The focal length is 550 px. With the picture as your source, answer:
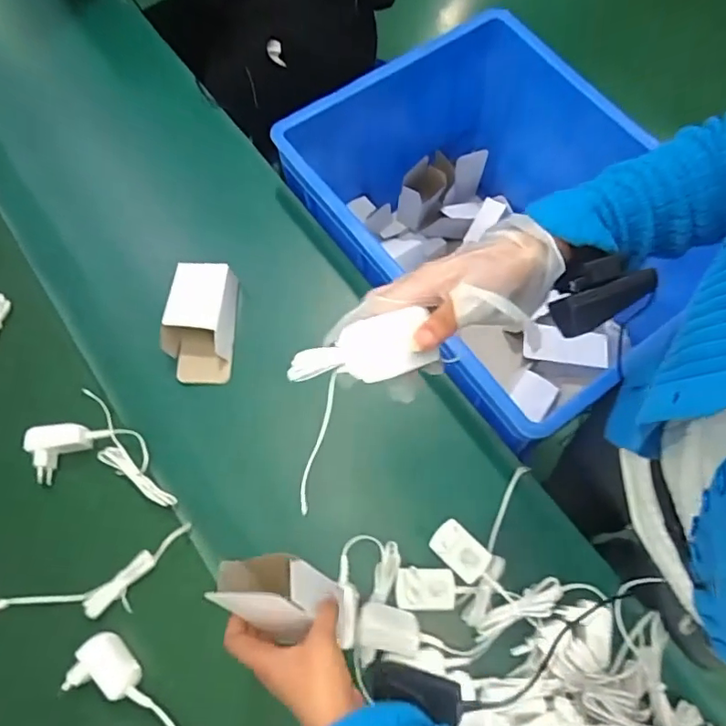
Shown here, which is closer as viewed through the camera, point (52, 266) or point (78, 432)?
point (78, 432)

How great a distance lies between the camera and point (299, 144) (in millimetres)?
791

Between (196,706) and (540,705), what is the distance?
338mm

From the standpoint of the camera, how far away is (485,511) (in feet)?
2.512

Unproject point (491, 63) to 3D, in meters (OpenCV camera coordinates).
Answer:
(0.207, -0.480, 0.855)

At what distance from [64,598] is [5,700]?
0.143 m

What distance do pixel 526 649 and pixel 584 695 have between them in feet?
0.219

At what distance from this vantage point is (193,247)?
39.53 inches

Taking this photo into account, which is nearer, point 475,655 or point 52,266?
point 475,655

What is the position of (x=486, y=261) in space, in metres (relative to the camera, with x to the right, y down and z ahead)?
(0.079, -0.065, 0.344)

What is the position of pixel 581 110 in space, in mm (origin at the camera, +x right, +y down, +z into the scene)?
(398, -461, 964)

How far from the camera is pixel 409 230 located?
1.023 m

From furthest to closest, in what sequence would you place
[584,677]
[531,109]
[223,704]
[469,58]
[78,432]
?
1. [531,109]
2. [469,58]
3. [78,432]
4. [223,704]
5. [584,677]

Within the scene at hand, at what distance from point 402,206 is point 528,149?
0.293m

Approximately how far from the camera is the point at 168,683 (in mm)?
580

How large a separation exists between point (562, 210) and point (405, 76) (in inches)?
21.32

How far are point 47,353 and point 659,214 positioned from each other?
71.3cm

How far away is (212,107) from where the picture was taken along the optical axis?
870 millimetres

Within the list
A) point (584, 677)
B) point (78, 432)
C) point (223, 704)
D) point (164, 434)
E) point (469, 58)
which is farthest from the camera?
point (469, 58)

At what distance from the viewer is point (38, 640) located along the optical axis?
0.674 metres

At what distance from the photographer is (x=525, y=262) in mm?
339

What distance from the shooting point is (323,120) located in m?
0.775

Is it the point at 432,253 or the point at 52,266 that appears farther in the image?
the point at 432,253
